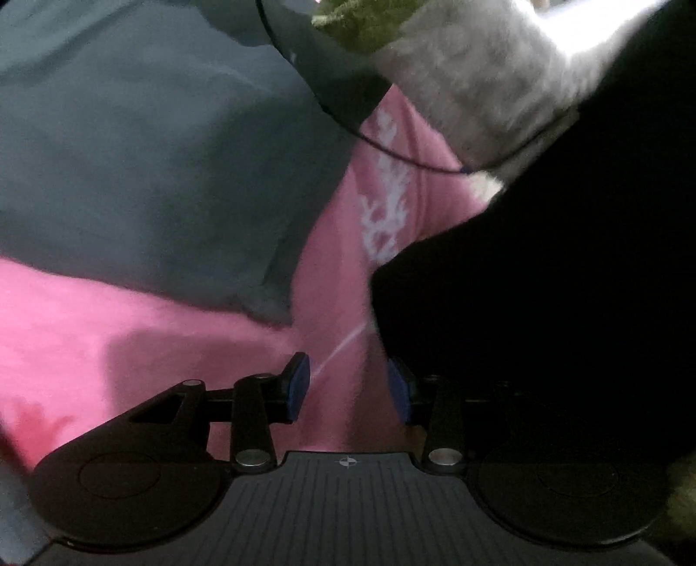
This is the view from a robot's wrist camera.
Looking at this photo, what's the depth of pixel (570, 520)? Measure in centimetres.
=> 3.7
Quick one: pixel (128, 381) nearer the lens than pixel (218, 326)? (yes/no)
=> yes
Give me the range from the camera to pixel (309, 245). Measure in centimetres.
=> 20.4
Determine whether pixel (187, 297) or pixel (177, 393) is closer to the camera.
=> pixel (177, 393)
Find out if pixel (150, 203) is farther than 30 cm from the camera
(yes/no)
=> no
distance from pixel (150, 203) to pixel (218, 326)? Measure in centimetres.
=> 7.5
